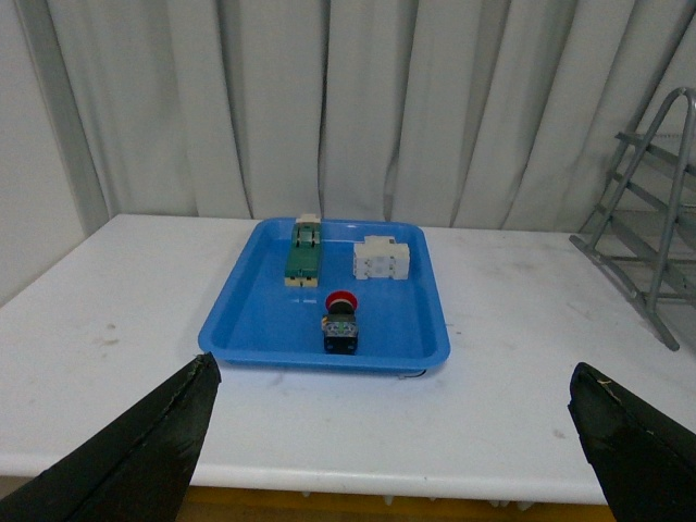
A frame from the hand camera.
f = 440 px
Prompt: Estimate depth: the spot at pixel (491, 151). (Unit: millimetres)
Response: 651

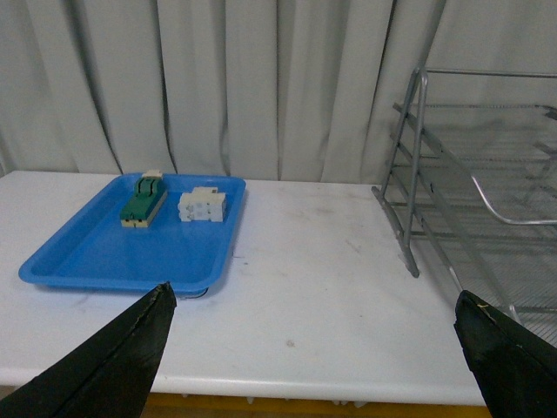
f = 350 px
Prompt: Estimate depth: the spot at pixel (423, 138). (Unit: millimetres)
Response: 489

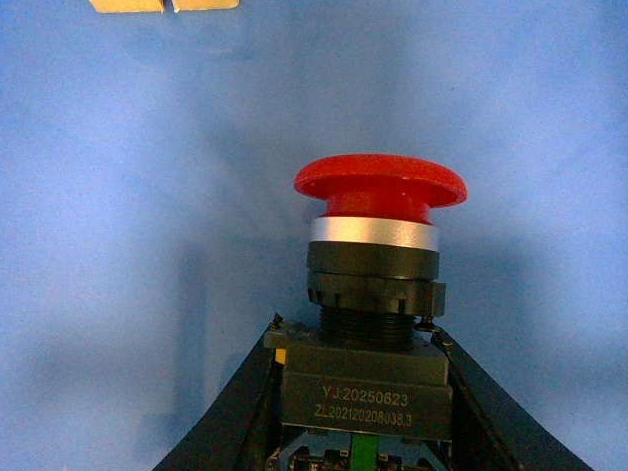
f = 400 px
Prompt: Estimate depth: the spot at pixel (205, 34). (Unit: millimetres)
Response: 123

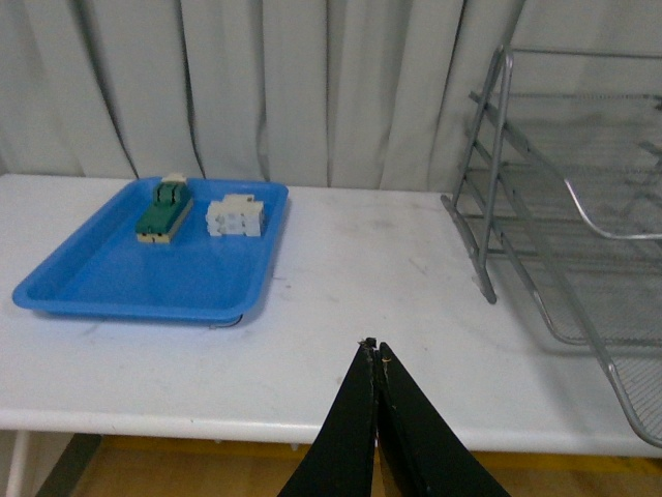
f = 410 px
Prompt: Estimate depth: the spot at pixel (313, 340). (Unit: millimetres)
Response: 438

